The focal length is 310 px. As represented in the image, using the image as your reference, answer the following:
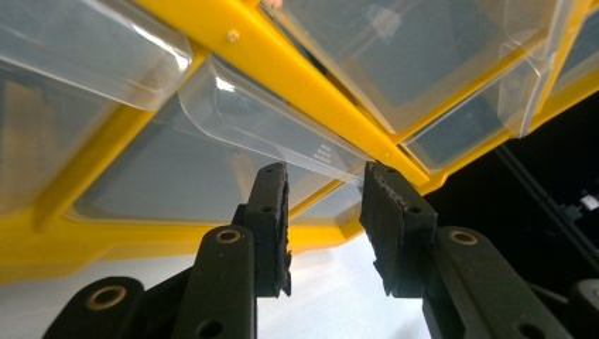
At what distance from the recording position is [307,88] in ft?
0.298

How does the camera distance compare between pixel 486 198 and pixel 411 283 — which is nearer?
pixel 411 283

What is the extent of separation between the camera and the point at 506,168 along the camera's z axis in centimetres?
211.8

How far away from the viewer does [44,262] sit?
0.325 feet

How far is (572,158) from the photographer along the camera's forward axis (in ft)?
6.509

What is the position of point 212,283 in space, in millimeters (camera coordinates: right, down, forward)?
(-16, 21, 57)

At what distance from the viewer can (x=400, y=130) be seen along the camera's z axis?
0.162 m

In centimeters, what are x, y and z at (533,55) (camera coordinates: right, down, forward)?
(10.9, -5.3, 14.2)

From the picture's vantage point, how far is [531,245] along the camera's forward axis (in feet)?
5.884

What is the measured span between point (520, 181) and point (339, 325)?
7.535ft

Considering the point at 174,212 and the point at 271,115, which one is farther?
the point at 174,212

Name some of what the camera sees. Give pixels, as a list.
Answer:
- clear drawer lip (283, 123)

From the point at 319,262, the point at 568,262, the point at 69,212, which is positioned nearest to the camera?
the point at 69,212

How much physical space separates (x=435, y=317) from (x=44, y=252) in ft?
0.384

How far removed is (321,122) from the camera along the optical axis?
0.361 ft

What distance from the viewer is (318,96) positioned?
9.7 centimetres

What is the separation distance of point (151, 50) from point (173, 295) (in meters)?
0.050

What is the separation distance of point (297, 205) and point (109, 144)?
125 mm
